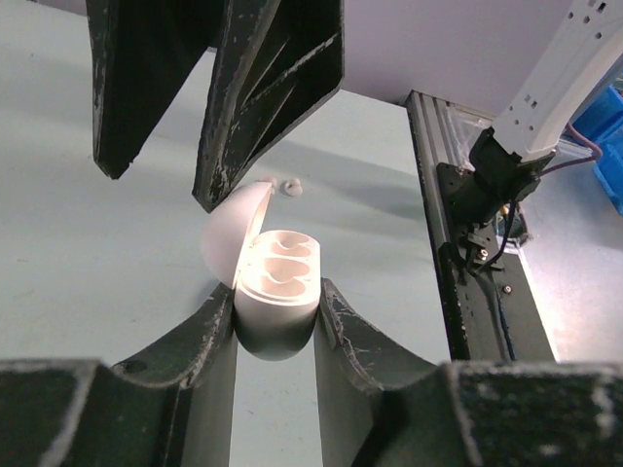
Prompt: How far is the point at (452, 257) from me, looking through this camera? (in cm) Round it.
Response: The camera is 58 cm from the point at (452, 257).

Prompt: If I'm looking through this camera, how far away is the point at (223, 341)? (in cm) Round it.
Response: Close to 9 cm.

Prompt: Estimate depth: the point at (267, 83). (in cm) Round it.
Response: I'd say 15 cm.

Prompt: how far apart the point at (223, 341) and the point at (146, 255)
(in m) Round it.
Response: 0.38 m or so.

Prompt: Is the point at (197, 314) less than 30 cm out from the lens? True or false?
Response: true

